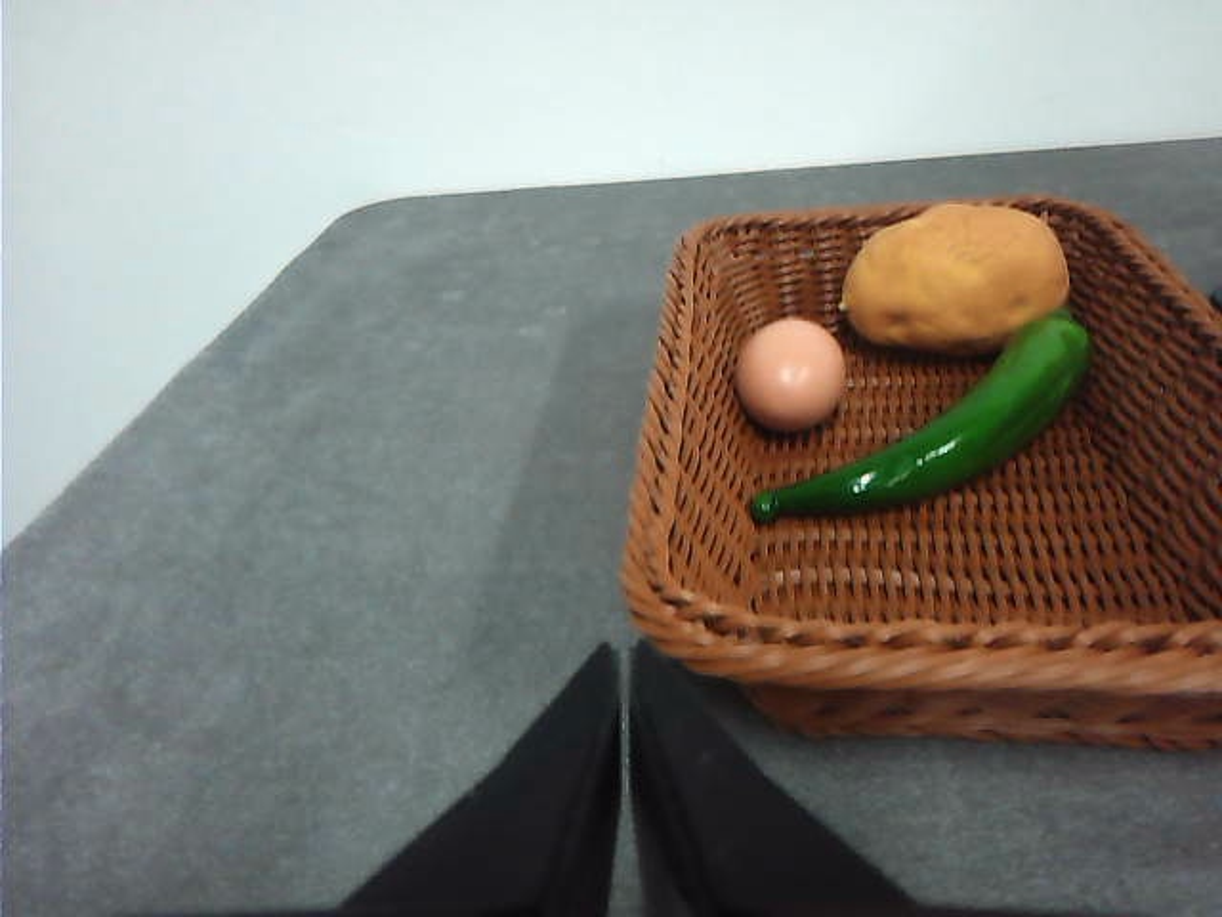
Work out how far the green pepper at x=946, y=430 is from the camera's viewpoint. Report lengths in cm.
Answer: 30.5 cm
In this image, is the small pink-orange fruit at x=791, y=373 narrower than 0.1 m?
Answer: Yep
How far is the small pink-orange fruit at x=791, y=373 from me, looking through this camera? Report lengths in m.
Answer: 0.332 m
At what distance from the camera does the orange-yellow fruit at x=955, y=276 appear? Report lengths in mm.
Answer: 355 mm
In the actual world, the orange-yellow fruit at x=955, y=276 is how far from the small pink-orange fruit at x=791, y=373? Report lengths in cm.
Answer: 8.6 cm
